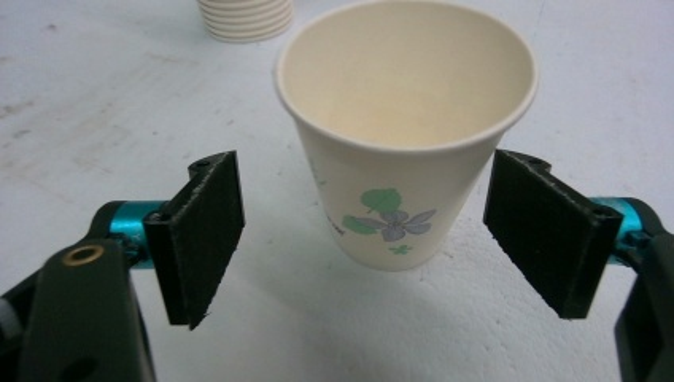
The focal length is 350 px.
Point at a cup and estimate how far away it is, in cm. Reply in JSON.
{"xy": [406, 75], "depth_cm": 12.7}
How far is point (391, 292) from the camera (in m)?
0.138
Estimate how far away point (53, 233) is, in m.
0.161
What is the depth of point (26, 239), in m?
0.160
